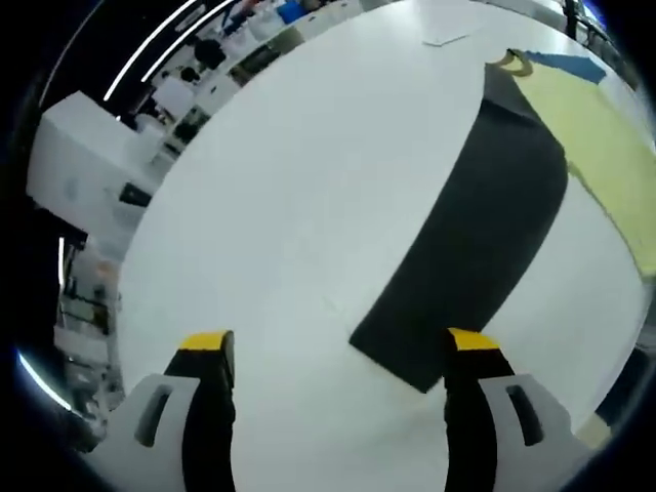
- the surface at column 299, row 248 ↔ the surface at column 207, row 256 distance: 0.20 metres
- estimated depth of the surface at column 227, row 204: 0.35 metres
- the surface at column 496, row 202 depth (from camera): 0.17 metres
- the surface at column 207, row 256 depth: 0.33 metres
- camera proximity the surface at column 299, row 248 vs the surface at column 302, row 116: the surface at column 299, row 248
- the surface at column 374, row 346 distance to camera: 0.17 metres
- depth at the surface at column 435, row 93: 0.24 metres
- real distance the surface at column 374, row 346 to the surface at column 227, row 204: 0.33 metres
